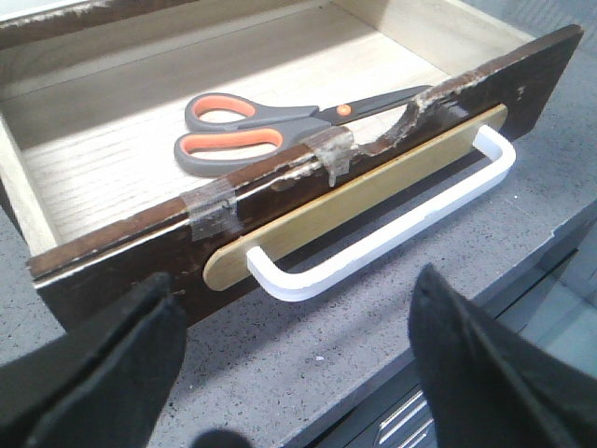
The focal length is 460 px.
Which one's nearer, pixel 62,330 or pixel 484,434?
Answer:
Pixel 484,434
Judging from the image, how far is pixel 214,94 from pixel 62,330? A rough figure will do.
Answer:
21 centimetres
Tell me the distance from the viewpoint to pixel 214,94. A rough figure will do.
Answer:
32 centimetres
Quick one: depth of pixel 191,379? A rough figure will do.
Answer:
31 centimetres
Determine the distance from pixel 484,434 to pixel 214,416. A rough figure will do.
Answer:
25 centimetres
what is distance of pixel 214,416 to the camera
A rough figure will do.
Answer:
30 centimetres
